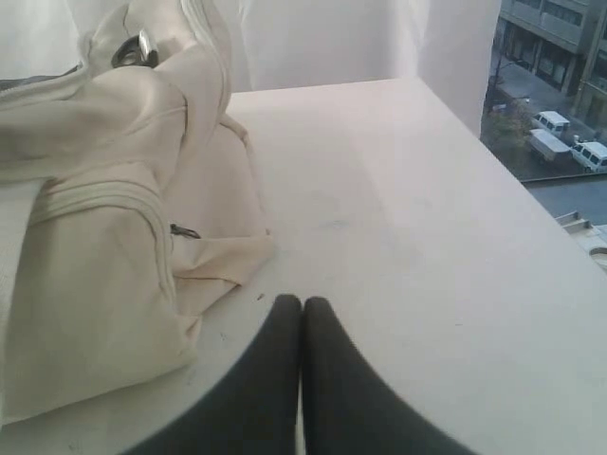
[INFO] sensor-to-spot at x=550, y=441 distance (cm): 24
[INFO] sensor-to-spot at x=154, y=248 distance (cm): 23
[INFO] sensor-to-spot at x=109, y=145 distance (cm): 23
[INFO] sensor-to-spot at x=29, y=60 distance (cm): 71
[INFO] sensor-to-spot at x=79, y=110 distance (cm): 23
